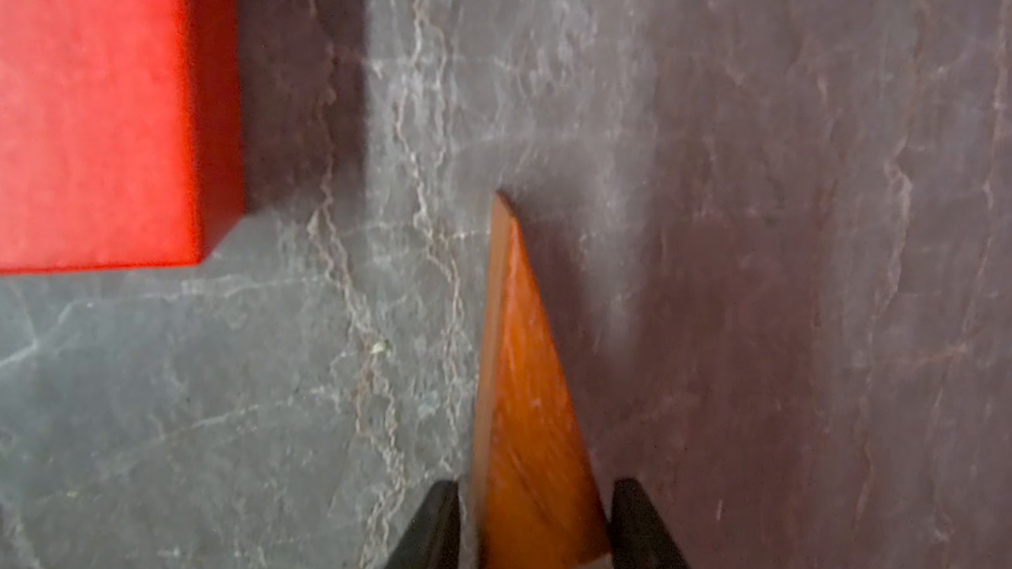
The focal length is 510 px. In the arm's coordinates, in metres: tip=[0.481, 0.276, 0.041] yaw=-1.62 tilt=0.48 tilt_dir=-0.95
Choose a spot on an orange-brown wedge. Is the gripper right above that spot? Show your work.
Orange-brown wedge: pixel (537, 499)
Where the gripper would land: (524, 504)
Offset right in the image ≈ -0.002 m
Offset up in the image ≈ 0.009 m
Image right, in the arm's axes = (cos(yaw), sin(yaw)) = (cos(-1.62), sin(-1.62)) = (-0.049, -0.999)
Image up, in the arm's axes = (-sin(yaw), cos(yaw)) = (0.999, -0.049)
Move = offset right * image right + offset up * image up = -0.002 * (-0.049, -0.999) + 0.009 * (0.999, -0.049) = (0.009, 0.002) m
Target = tip + move = (0.481, 0.276) + (0.009, 0.002) = (0.490, 0.278) m
Length of the move = sqrt(0.009^2 + 0.002^2) = 0.009 m
Lined up (within 0.02 m)? 0.009 < 0.02, so yes
